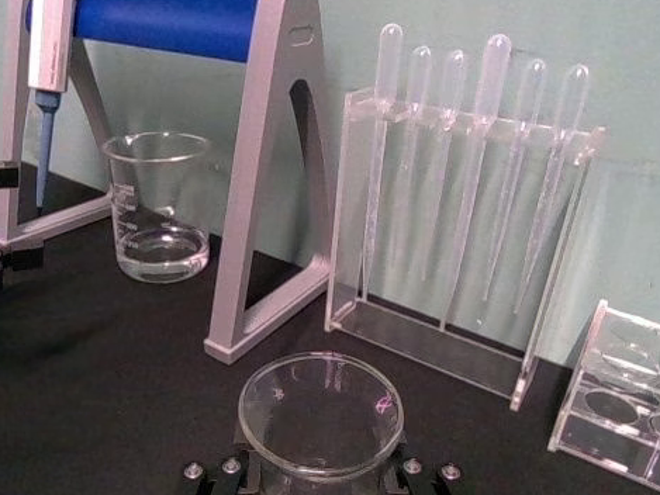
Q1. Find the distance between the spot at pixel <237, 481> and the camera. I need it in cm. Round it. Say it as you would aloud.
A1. thirteen centimetres

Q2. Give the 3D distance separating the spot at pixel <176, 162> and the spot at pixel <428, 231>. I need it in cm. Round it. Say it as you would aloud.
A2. twenty-one centimetres

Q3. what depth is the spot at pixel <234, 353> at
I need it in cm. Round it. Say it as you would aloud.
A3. forty centimetres

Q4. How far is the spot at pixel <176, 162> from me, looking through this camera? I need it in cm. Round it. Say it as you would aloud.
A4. forty-four centimetres

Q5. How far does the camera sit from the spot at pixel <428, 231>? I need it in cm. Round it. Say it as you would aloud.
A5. forty-five centimetres

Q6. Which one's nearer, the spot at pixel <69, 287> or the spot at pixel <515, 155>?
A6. the spot at pixel <515, 155>

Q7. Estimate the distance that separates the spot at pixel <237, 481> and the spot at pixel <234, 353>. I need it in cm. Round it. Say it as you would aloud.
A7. twenty-seven centimetres

